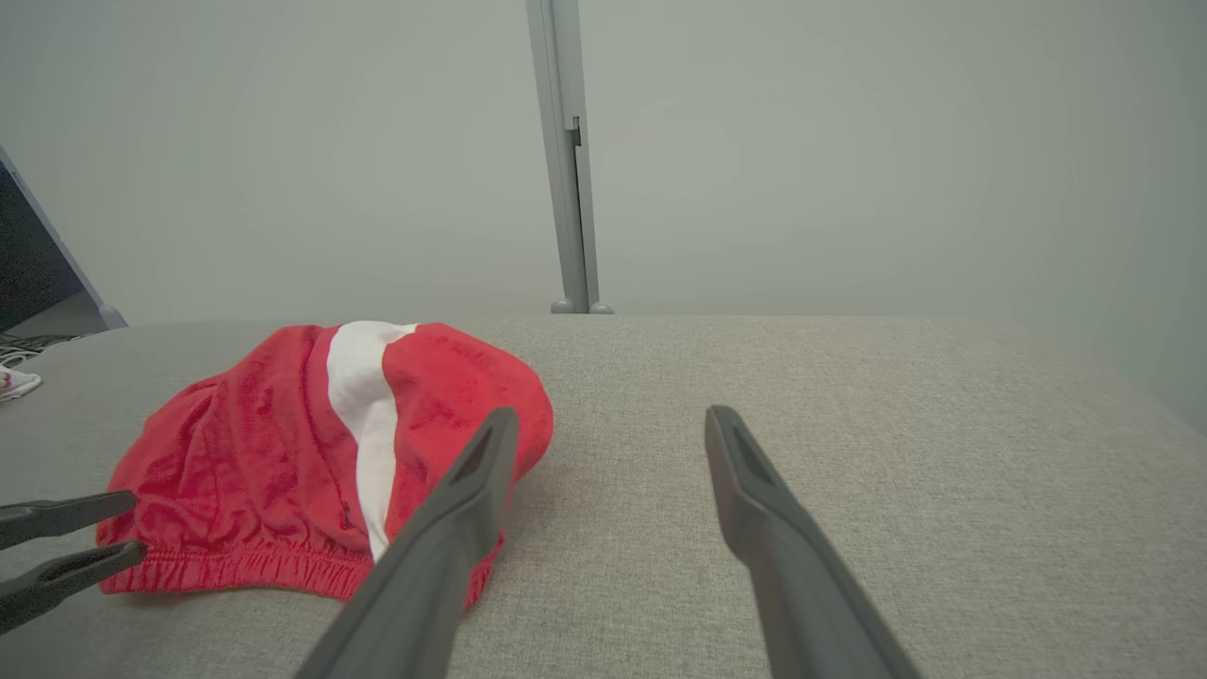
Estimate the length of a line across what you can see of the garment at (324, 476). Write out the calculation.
True size ~ 12.9 cm
Endpoints: (322, 594), (328, 328)
Size in pixels = sqrt((328 - 322)**2 + (594 - 328)**2) = 266 px
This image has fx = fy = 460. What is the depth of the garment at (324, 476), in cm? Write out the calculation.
Depth = focal length * true size / size in pixels = 460 * 12.9 / 266 = 22.3 cm
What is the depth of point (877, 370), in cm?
33.5
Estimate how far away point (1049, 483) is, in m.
0.238
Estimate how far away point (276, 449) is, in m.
0.232
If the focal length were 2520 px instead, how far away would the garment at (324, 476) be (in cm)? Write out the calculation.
Depth = focal length * true size / size in pixels = 2520 * 12.9 / 266 = 122.2 cm
